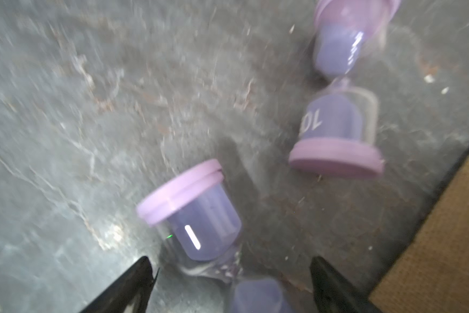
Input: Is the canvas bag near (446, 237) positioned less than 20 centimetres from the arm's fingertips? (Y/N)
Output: Y
